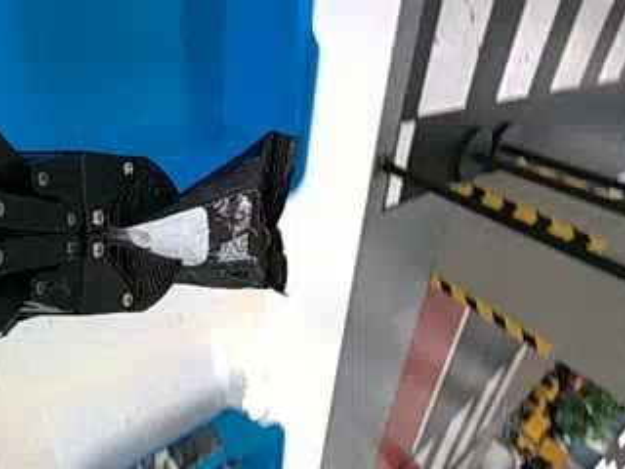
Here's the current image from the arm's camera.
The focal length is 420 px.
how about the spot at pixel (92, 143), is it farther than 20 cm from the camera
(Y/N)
Y.

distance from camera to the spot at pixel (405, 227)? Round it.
227 cm.

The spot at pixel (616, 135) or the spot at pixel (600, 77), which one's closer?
The spot at pixel (600, 77).

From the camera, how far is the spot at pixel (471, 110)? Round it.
218 cm.

